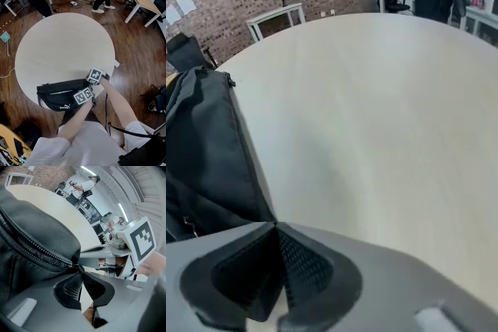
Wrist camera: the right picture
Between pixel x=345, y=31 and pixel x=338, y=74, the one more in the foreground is pixel x=338, y=74.
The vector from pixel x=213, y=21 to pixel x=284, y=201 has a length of 305.1cm.
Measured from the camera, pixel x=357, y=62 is 26.4cm away.
